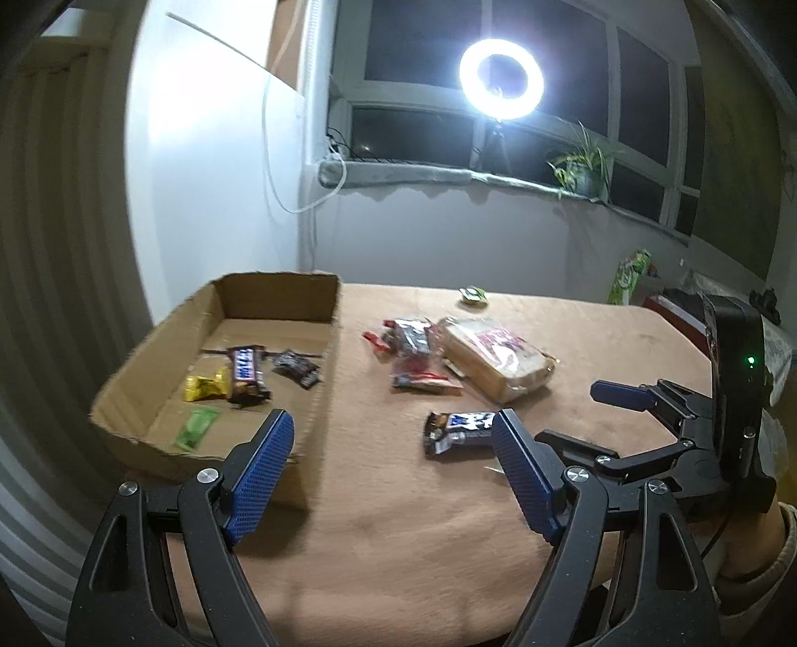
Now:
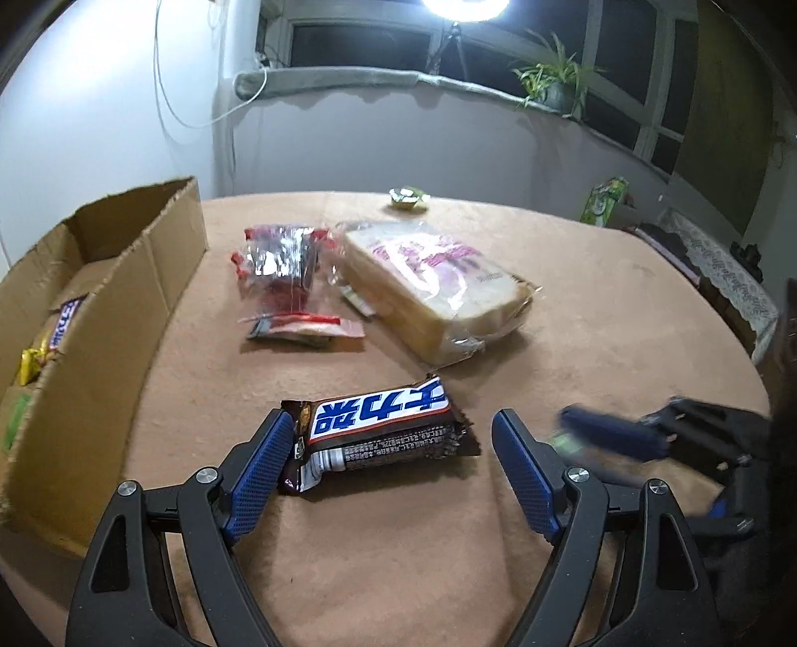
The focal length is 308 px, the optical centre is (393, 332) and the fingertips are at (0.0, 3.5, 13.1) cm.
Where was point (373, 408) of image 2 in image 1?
[478, 418]
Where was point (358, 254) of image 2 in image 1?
[455, 340]
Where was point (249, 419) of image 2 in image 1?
[406, 426]
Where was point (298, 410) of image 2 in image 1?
[438, 417]
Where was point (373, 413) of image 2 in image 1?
[478, 420]
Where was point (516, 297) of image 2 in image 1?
[544, 366]
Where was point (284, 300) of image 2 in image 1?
[414, 365]
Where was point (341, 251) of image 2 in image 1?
[444, 338]
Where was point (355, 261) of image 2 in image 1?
[453, 344]
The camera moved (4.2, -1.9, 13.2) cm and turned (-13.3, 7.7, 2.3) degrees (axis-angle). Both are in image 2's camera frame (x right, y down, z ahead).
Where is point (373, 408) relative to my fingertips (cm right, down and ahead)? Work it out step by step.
Match in image 1: (478, 418)
Lens distortion: too large to triangulate
Estimated depth ≈ 11.3 cm
Right of the camera = (x − centre x) × depth / focal length = (373 − 393) × 11.3 / 308 = -0.7 cm
Down from the camera = (y − centre y) × depth / focal length = (408 − 332) × 11.3 / 308 = 2.8 cm
From the fingertips = (right, down, depth) − fingertips = (-0.7, 2.8, 11.3) − (0.0, 3.5, 13.1) = (-0.7, -0.7, -1.8) cm
Between the fingers? maybe
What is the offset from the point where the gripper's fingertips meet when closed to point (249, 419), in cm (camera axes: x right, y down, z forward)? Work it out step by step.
Match in image 1: (406, 426)
Lens distortion: too large to triangulate
Estimated depth ≈ 12.2 cm
Right of the camera ≈ -6.4 cm
Down from the camera ≈ 3.9 cm
From the fingertips = (right, down, depth) − fingertips = (-6.4, 3.9, 12.2) − (0.0, 3.5, 13.1) = (-6.4, 0.4, -0.9) cm
Between the fingers? no
